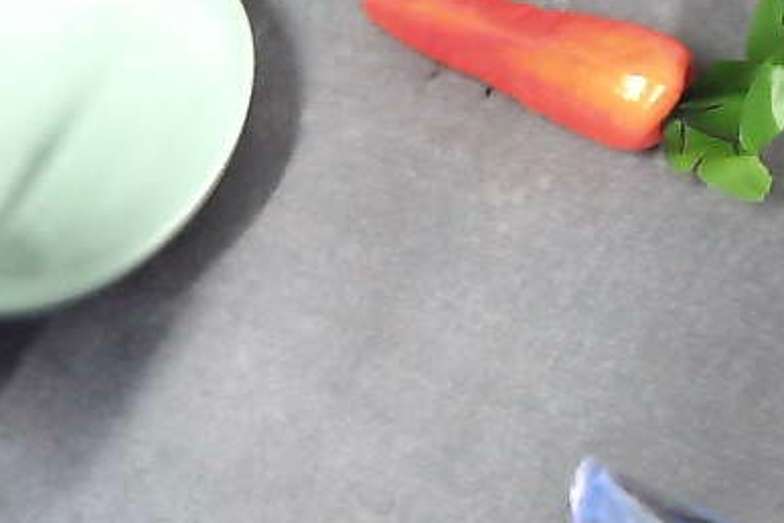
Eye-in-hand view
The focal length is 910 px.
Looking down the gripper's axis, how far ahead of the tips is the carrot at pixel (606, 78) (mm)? 211
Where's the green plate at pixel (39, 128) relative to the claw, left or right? left
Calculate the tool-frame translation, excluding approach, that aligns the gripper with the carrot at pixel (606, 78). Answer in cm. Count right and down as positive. [+11.8, -3.2]
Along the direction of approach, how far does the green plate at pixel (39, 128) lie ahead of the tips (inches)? 12.3
